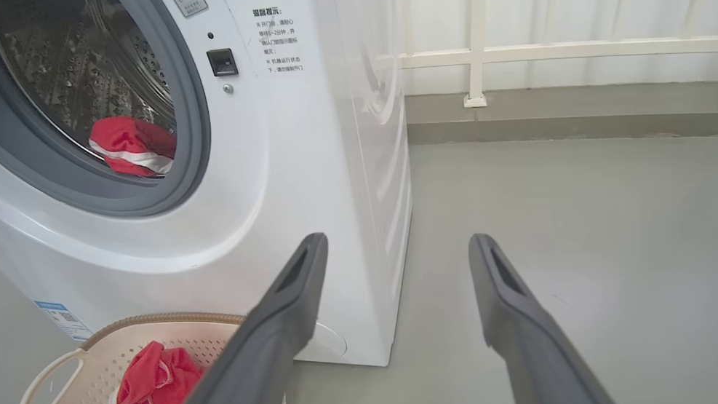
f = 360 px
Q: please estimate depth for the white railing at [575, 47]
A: Roughly 43.0 inches
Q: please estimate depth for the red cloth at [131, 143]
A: Roughly 20.2 inches
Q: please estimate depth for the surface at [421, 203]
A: Roughly 36.7 inches
